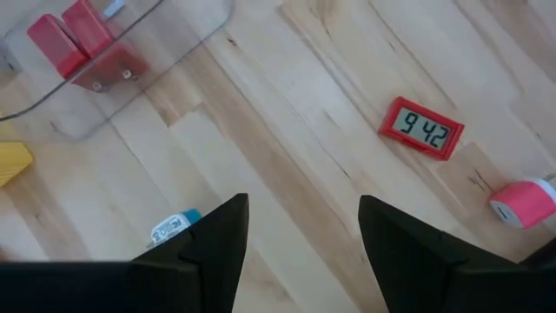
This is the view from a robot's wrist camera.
Input: Assuming camera axes x right, y down, z forward, what's the position vector of the red digital clock with respect to the gripper fingertips, in inches?
Output: [4.7, -1.7, 5.6]
